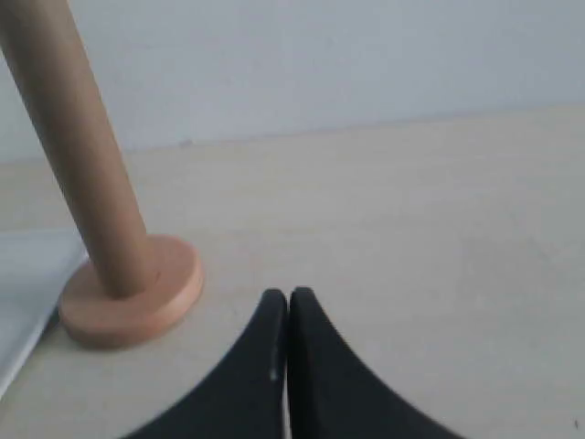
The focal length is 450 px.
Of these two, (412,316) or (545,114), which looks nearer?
(412,316)

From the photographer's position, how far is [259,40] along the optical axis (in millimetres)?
618

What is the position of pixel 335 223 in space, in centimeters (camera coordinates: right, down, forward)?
(4.7, 2.5, 48.7)

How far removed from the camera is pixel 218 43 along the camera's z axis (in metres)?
0.62

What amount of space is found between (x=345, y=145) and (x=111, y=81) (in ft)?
1.15

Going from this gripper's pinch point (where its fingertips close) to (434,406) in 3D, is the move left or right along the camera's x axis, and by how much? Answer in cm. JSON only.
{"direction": "right", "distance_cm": 9.4}

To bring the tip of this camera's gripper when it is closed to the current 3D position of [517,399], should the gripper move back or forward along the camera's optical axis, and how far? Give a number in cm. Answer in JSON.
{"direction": "forward", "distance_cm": 17.4}

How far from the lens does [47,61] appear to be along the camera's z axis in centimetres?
29.1

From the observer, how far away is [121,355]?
0.37 metres

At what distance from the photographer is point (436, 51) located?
61.9 cm

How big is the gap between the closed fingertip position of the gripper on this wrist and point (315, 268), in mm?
312

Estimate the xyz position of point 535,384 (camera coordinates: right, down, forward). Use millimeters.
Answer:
(161, 122, 301)

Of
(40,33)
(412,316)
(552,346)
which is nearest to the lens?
(40,33)

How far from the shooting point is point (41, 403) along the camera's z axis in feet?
1.12

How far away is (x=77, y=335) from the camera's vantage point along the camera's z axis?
14.80 inches

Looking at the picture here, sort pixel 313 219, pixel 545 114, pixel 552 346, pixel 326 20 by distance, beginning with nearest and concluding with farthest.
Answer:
pixel 552 346 < pixel 313 219 < pixel 326 20 < pixel 545 114

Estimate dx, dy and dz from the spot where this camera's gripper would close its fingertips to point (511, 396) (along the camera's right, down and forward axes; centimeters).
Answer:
(14.4, 9.6, 17.6)

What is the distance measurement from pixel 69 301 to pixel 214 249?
142 mm

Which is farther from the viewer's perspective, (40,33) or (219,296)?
(219,296)

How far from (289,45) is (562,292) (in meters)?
0.44

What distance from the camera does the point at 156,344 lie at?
1.229ft

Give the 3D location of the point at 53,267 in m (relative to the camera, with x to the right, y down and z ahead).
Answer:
(-0.251, 0.071, 0.480)

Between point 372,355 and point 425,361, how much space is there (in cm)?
3.8

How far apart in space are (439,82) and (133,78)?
1.436 ft

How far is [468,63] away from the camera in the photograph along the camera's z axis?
0.63m

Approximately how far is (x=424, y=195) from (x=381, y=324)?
19.9cm

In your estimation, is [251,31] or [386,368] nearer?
[386,368]
